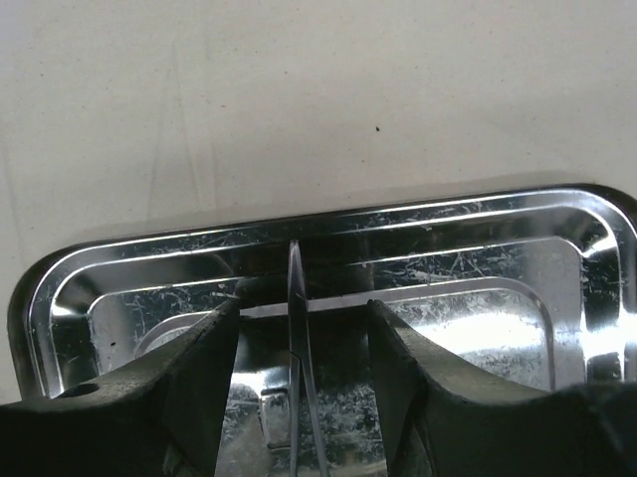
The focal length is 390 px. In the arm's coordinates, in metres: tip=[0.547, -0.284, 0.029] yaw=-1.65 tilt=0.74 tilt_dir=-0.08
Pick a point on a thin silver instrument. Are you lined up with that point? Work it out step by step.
Thin silver instrument: pixel (295, 298)
Where the gripper would land if lowered straight down: (303, 303)
Gap right in the picture ≈ -0.003 m
Gap up in the picture ≈ 0.002 m
Picture right, in the arm's axes = (cos(yaw), sin(yaw)) = (cos(-1.65), sin(-1.65)) = (-0.079, -0.997)
Picture up, in the arm's axes = (-sin(yaw), cos(yaw)) = (0.997, -0.079)
Move = gap right * picture right + gap up * picture up = -0.003 * (-0.079, -0.997) + 0.002 * (0.997, -0.079) = (0.002, 0.003) m
New position = tip + move = (0.547, -0.284) + (0.002, 0.003) = (0.549, -0.281) m
Length of the move = sqrt(0.002^2 + 0.003^2) = 0.004 m
Lined up (within 0.02 m)? 0.004 < 0.02, so yes
